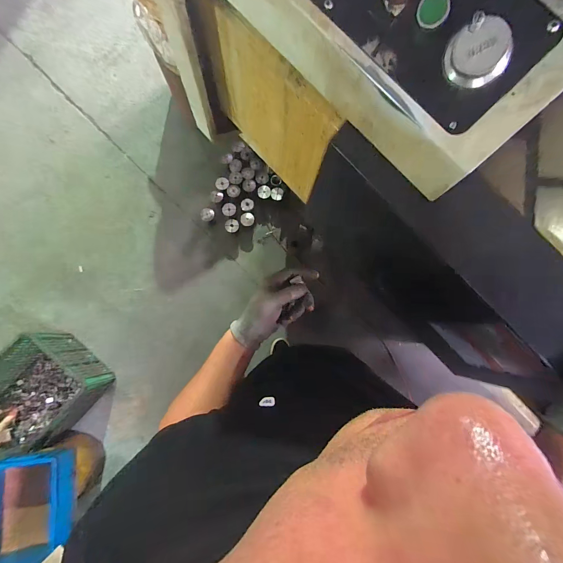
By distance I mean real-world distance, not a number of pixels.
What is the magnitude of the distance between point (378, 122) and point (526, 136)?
0.609 ft

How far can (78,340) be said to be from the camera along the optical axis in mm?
1511

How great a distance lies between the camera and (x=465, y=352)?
0.614 m

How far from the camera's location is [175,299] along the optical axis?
1555 mm

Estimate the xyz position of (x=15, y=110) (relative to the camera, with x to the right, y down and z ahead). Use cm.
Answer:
(-146.1, -94.3, 168.2)

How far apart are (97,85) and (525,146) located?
2141 mm

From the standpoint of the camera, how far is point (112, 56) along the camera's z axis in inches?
68.14

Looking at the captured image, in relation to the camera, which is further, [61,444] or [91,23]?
[91,23]

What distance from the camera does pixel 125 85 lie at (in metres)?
1.728

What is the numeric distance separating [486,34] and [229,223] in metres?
1.339

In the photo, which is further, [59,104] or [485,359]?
[59,104]

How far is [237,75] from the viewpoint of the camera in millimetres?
588

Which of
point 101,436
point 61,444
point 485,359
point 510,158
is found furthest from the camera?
point 101,436

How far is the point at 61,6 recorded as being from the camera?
1.760 metres

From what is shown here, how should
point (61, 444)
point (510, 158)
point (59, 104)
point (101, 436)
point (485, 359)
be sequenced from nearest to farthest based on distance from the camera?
point (510, 158) → point (485, 359) → point (61, 444) → point (101, 436) → point (59, 104)

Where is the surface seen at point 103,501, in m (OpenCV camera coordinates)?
(-0.140, 0.172, 0.239)

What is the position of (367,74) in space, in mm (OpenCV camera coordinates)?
(96, -231, 328)

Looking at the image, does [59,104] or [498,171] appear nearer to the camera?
[498,171]

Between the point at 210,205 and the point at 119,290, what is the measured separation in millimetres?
642

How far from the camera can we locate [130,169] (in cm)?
161.0

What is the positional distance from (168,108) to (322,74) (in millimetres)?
1521

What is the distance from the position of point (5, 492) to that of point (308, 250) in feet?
5.008

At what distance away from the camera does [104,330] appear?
5.084 ft
